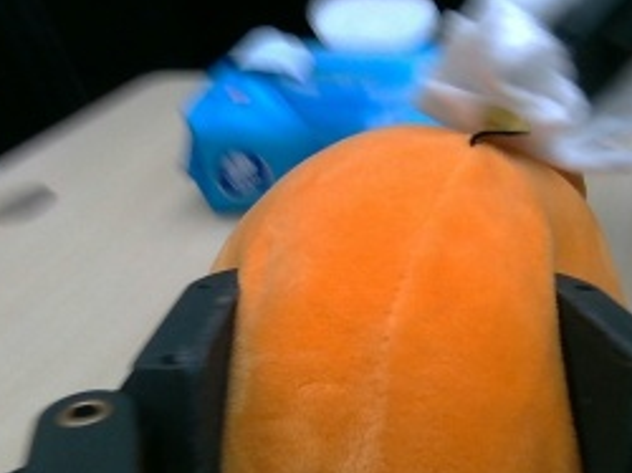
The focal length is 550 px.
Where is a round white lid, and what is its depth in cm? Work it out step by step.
Location: (372, 13)
Endpoints: (307, 13), (438, 13)
Size in the image = 438 - 307 = 131 px
Actual size ≈ 9.4 cm
Depth = focal length × actual size / size in the image = 550 × 9.4 / 131 = 39.5 cm
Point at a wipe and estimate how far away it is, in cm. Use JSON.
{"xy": [529, 77], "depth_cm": 10.9}
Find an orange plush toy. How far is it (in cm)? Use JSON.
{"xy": [410, 350], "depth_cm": 7.5}
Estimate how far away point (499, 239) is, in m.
0.09
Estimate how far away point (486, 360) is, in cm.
7.6
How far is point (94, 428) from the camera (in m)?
0.06
